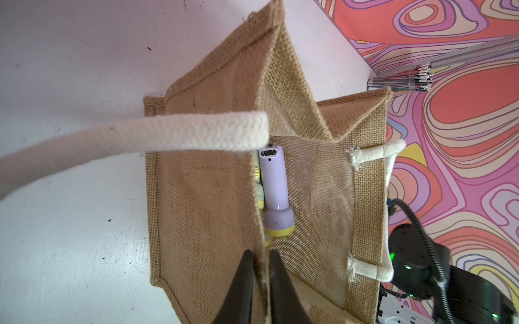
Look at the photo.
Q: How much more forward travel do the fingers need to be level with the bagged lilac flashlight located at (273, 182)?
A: 16 centimetres.
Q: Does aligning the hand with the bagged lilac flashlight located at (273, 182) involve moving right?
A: Yes.
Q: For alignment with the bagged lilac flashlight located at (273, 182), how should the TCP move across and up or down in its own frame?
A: 2 centimetres right, 6 centimetres down.
